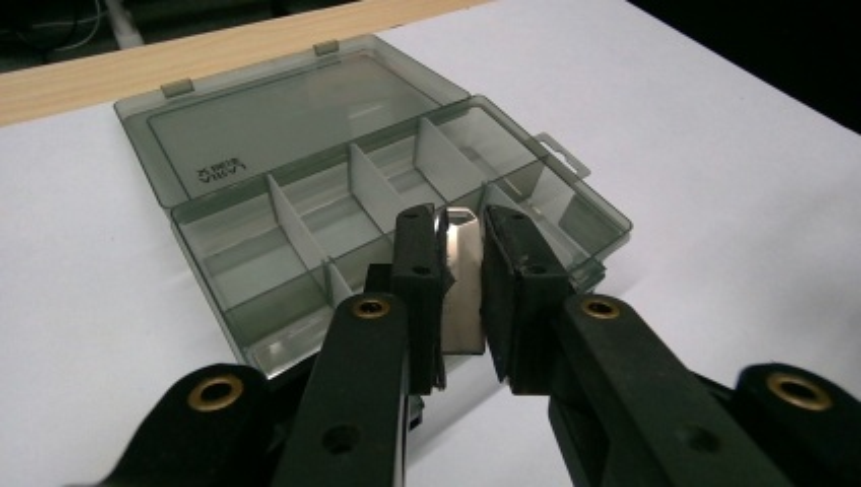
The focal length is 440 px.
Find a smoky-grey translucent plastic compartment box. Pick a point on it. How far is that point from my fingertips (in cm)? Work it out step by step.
Where the fingertips would meet: at (469, 251), depth ≈ 11.2 cm
Smoky-grey translucent plastic compartment box: at (299, 179), depth ≈ 24.7 cm
Ahead = object depth - fingertip depth = 24.7 - 11.2 = 13.5 cm
Right of the fingertips ≈ -8.3 cm
Down from the fingertips ≈ -3.8 cm
Total distance = √(ahead² + right² + down²) = √(13.5² + (-8.3)² + (-3.8)²) = 16.3 cm
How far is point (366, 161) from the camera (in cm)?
23.6
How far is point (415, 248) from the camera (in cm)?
9.0
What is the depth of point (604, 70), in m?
0.400
